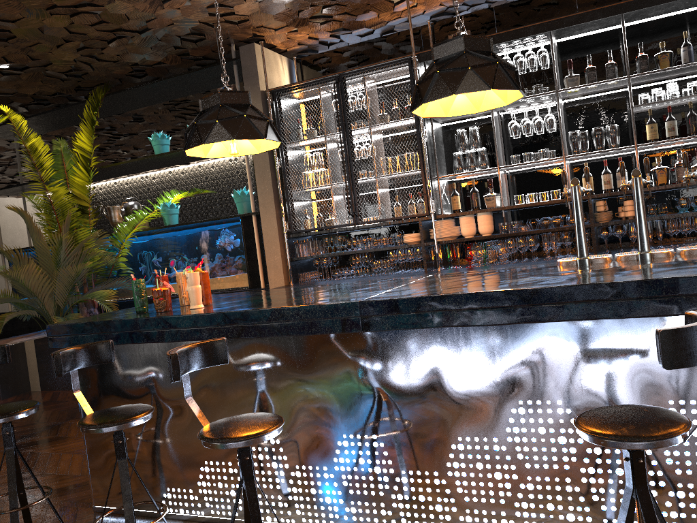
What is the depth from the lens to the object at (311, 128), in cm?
633.7
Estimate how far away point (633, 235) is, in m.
4.998
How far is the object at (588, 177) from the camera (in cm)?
531.5
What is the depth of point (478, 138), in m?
5.707
